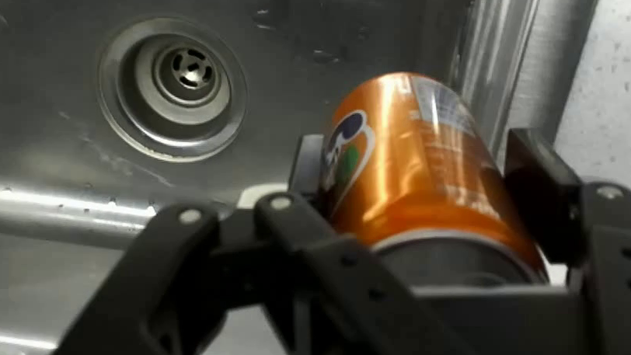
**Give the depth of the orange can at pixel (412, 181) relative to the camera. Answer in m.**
about 0.14 m

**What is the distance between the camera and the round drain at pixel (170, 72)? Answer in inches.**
about 17 in

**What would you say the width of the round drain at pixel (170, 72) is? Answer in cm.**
about 11 cm

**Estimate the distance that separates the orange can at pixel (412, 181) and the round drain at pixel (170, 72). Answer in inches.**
about 13 in

